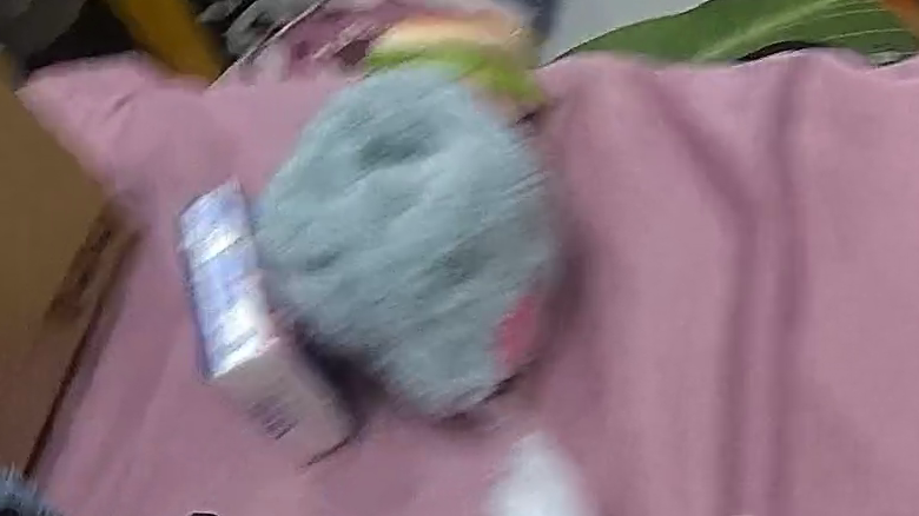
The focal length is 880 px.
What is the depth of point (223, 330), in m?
0.222
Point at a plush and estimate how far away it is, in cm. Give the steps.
Location: (410, 258)
Opposite edges: (332, 357), (504, 115)
Apparent size = sqrt((504 - 332)^2 + (357 - 115)^2) = 297 px
True size ≈ 7.6 cm
Distance from the camera = focal length * true size / apparent size = 880 * 7.6 / 297 = 22.5 cm
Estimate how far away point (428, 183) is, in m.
0.215
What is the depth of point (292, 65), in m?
1.011
